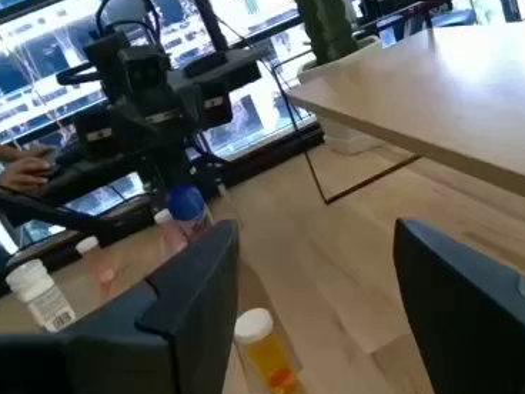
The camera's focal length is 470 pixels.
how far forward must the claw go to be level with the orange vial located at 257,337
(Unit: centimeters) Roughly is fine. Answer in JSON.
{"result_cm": 15}

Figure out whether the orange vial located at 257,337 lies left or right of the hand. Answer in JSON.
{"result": "left"}

